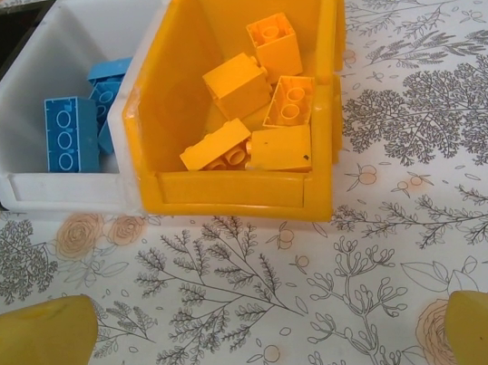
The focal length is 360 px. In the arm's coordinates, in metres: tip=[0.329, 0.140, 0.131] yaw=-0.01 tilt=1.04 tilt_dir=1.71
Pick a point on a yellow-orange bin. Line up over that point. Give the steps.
Yellow-orange bin: at (170, 112)
Where the gripper would land: (324, 359)
Error right in the picture: about -0.079 m
Error up in the picture: about 0.142 m
Picture right, in the arm's axes = (cos(yaw), sin(yaw)) = (cos(-0.01), sin(-0.01)) = (1.000, -0.010)
Picture up, in the arm's axes = (-sin(yaw), cos(yaw)) = (0.010, 1.000)
Move = error right * picture right + error up * picture up = -0.079 * (1.000, -0.010) + 0.142 * (0.010, 1.000) = (-0.078, 0.143) m
Goal = tip + move = (0.329, 0.140) + (-0.078, 0.143) = (0.251, 0.283) m
Distance to move = sqrt((-0.078)^2 + 0.143^2) = 0.163 m
Lined up to begin with (within 0.02 m)? 0.163 >= 0.02, so no
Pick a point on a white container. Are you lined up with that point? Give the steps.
White container: at (87, 29)
Where the gripper would land: (324, 359)
Error right in the picture: about -0.175 m
Error up in the picture: about 0.262 m
Picture right, in the arm's axes = (cos(yaw), sin(yaw)) = (cos(-0.01), sin(-0.01)) = (1.000, -0.010)
Picture up, in the arm's axes = (-sin(yaw), cos(yaw)) = (0.010, 1.000)
Move = error right * picture right + error up * picture up = -0.175 * (1.000, -0.010) + 0.262 * (0.010, 1.000) = (-0.172, 0.264) m
Goal = tip + move = (0.329, 0.140) + (-0.172, 0.264) = (0.157, 0.404) m
Distance to move = sqrt((-0.172)^2 + 0.264^2) = 0.315 m
Lined up (within 0.02 m)? 0.315 >= 0.02, so no
